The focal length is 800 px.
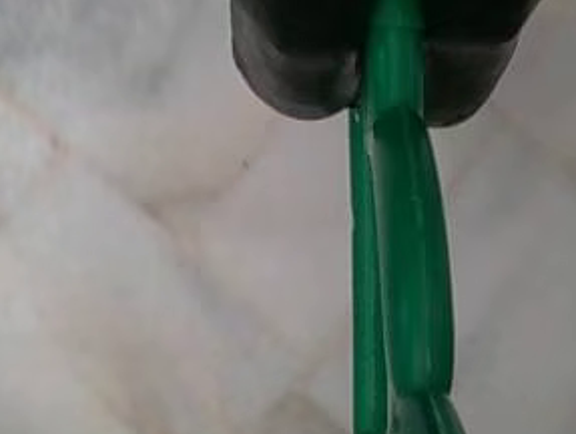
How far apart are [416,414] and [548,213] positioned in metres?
0.600

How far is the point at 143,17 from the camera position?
0.610 m

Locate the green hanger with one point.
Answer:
[400, 352]

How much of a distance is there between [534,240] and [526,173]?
0.055 metres

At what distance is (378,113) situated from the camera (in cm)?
7.2

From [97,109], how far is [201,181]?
0.319 feet

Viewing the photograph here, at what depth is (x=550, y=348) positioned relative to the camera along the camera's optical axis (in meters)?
0.657

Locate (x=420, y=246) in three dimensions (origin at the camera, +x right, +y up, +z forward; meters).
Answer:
(0.011, -0.002, 0.067)

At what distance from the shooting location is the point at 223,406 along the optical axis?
0.681 meters

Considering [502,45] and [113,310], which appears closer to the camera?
[502,45]

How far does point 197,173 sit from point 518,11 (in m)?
0.572

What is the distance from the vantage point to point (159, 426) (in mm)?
687

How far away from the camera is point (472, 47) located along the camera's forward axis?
0.074m

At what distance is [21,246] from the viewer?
655mm

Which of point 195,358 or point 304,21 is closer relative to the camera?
point 304,21

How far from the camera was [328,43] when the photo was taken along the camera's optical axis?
0.232ft

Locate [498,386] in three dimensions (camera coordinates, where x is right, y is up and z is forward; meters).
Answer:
(0.175, -0.140, 0.666)
